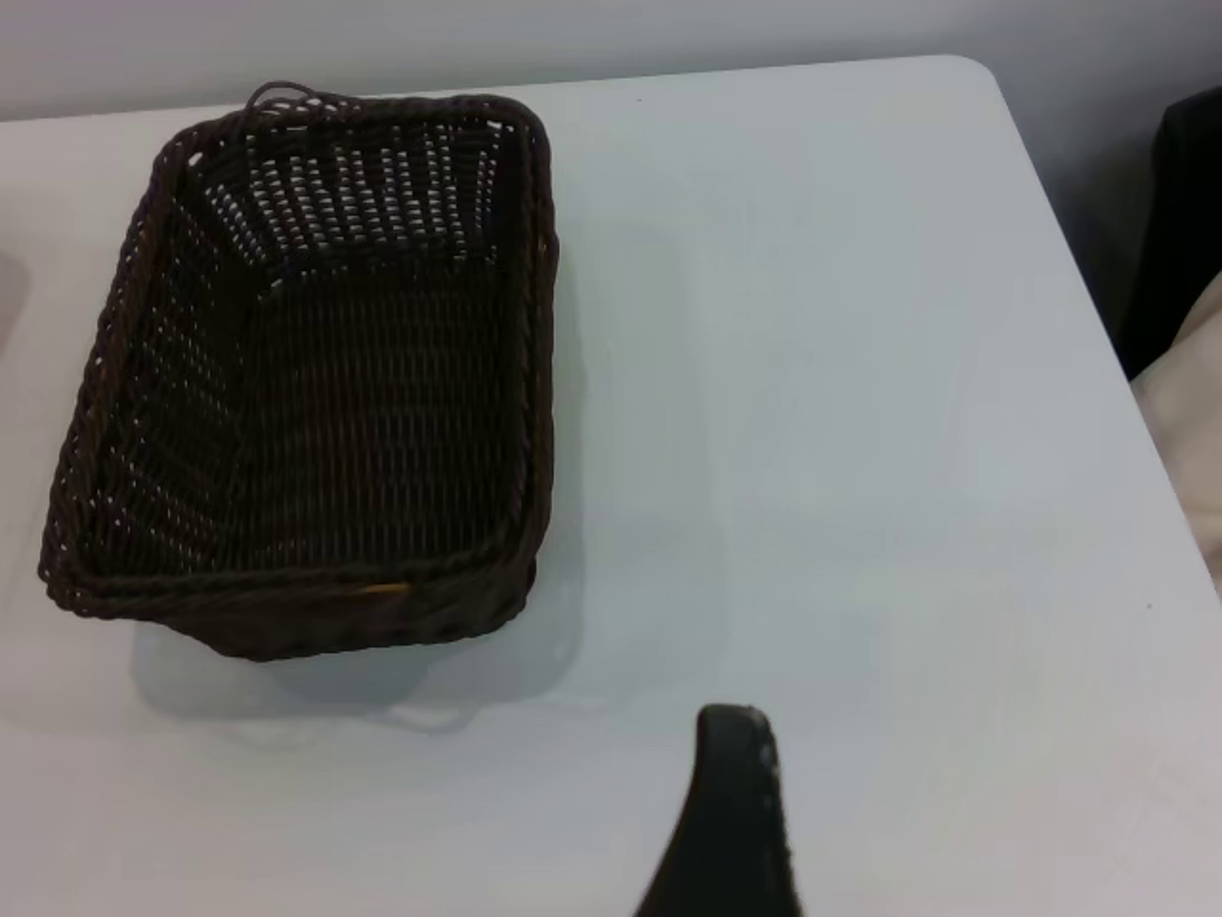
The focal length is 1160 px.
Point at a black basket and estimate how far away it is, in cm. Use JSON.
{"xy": [316, 383], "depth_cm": 64.6}
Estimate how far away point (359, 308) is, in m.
0.677
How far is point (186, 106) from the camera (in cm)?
80.7
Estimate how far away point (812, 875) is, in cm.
50.3
